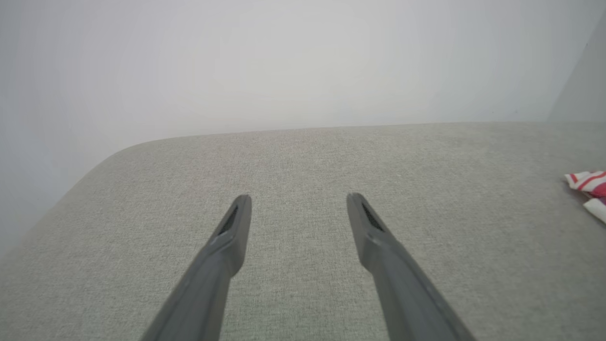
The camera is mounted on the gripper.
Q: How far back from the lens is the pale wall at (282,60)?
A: 50.5 cm
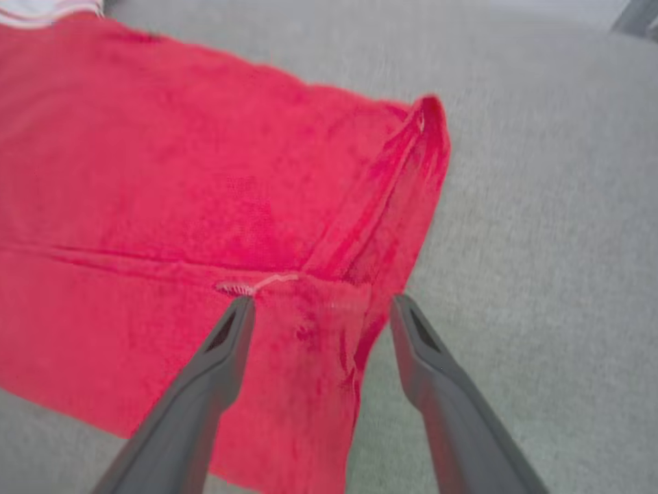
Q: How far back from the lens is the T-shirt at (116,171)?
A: 20.3 cm
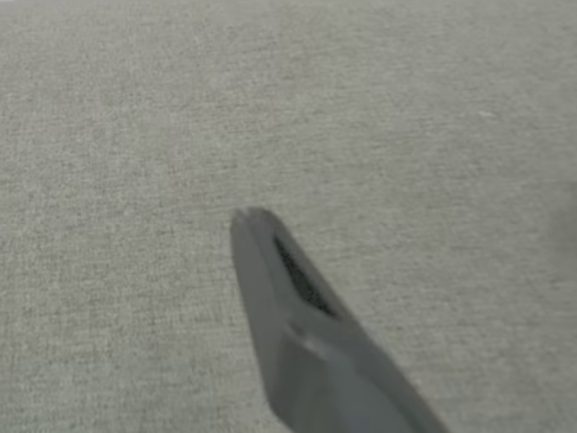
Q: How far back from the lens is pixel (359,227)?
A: 23.2 cm
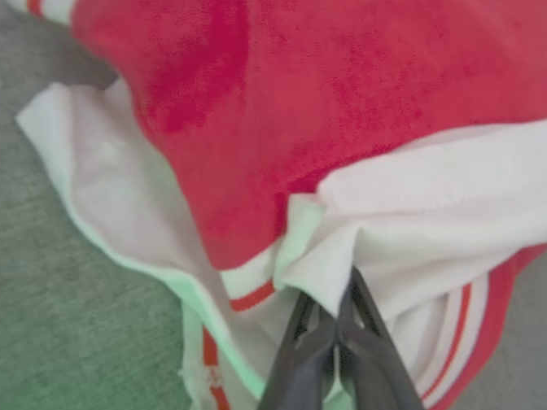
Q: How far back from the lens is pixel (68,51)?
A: 12.1 cm
